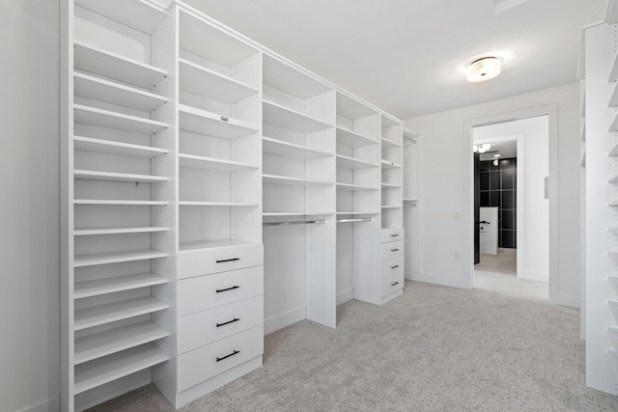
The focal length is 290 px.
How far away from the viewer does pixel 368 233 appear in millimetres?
3539

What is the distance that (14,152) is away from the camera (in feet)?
4.86

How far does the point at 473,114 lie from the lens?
4.08 metres

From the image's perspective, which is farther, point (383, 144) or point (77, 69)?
point (383, 144)

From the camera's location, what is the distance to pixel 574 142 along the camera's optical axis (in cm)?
338

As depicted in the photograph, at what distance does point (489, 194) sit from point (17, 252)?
8879mm

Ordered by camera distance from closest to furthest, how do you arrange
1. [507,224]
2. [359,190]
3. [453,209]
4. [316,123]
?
[316,123]
[359,190]
[453,209]
[507,224]

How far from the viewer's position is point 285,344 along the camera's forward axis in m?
2.43

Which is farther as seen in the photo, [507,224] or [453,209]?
[507,224]

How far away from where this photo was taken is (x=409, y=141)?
4.63 metres

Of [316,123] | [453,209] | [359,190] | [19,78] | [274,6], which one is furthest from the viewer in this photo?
[453,209]

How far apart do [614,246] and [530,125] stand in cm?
411

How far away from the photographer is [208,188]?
218 cm

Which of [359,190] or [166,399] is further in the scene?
[359,190]

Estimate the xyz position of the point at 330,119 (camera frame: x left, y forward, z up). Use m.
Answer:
(-0.20, 2.73, 0.82)

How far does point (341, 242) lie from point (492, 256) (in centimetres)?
519

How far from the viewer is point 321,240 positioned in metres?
2.87

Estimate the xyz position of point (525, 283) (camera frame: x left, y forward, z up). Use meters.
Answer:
(-3.31, 4.45, -1.18)

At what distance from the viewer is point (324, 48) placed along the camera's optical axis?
260 centimetres

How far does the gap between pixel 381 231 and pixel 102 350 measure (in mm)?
2787

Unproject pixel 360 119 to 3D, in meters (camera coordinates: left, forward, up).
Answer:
(-0.64, 3.59, 1.07)

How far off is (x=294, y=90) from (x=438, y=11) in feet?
4.24

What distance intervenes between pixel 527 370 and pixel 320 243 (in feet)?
5.99
